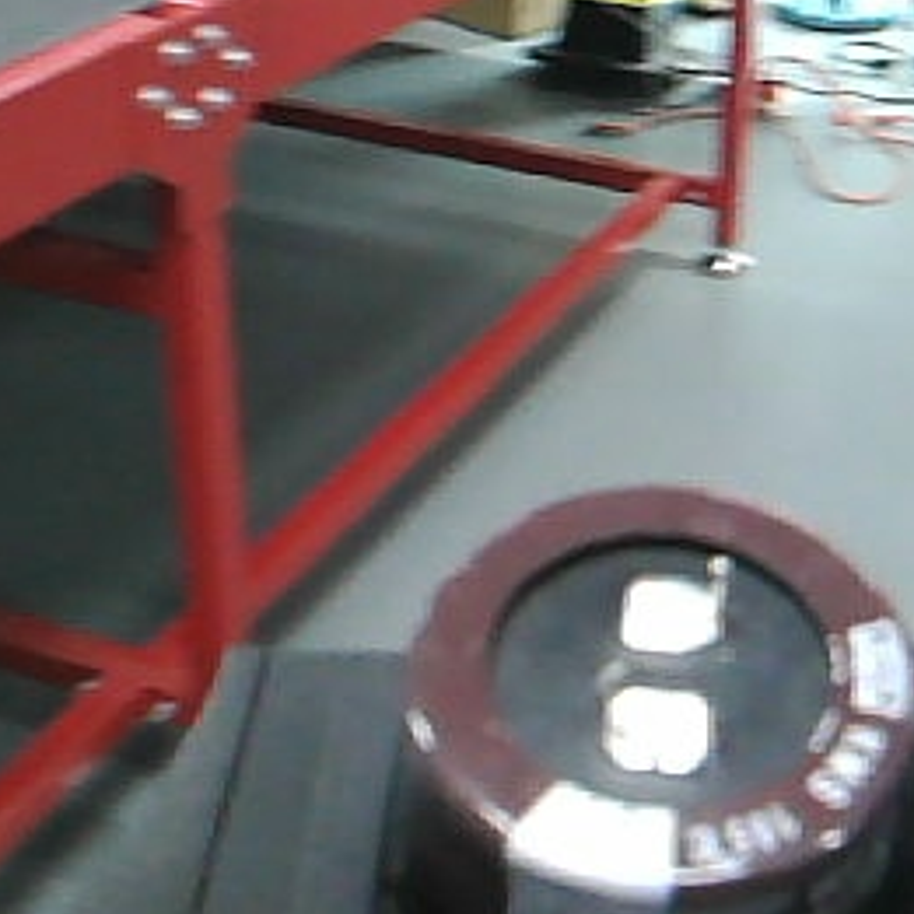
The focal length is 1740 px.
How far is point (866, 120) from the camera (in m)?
3.163
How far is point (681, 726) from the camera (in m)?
0.096
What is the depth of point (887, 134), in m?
3.120
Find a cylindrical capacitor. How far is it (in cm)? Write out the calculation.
Location: (663, 695)
Edges: (414, 843), (887, 843)
Apparent span = 887 − 414 = 473 px
Real span ≈ 2.5 cm
Depth = focal length × real span ÷ apparent span = 1740 × 2.5 ÷ 473 = 9.2 cm
